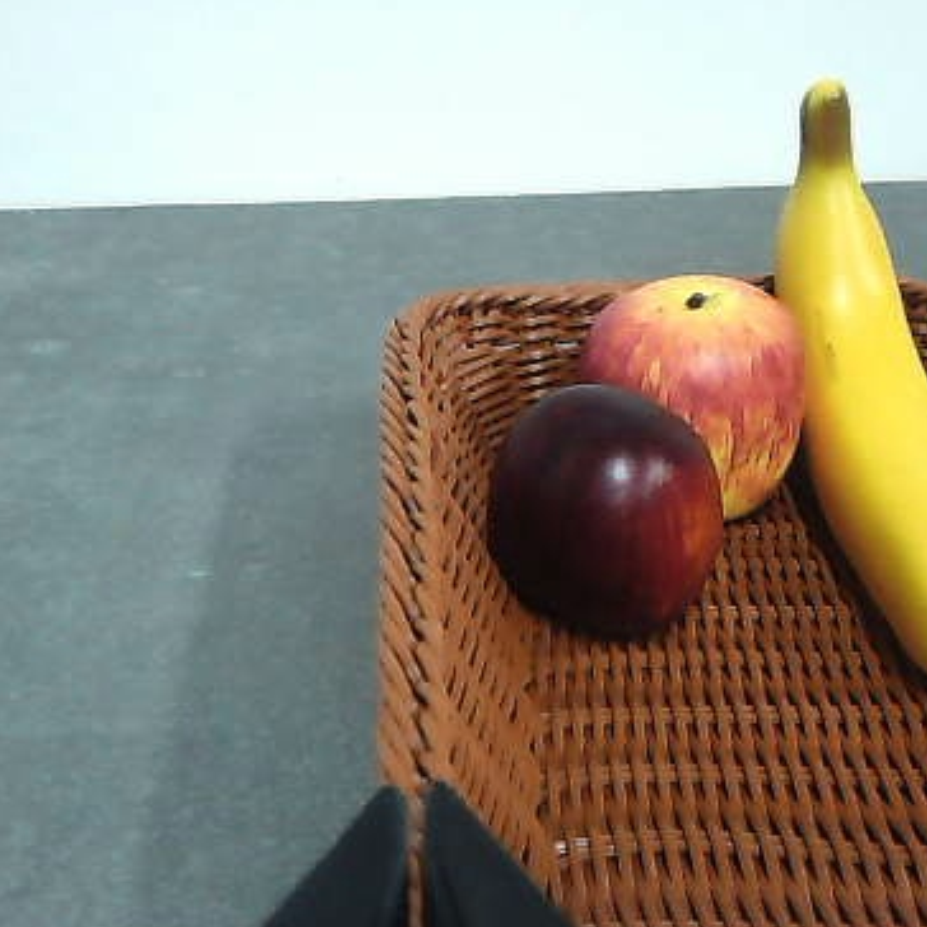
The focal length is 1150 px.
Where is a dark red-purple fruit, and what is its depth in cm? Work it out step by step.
Pixel: (604, 495)
Endpoints: (497, 458), (711, 565)
Apparent span = √((711 - 497)² + (565 - 458)²) = 239 px
Physical span ≈ 6.4 cm
Depth = focal length · physical span / apparent span = 1150 · 6.4 / 239 = 30.8 cm
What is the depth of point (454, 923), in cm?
9.3
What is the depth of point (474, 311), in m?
0.394
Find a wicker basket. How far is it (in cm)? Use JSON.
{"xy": [892, 884], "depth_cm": 25.1}
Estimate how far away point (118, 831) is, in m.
0.280
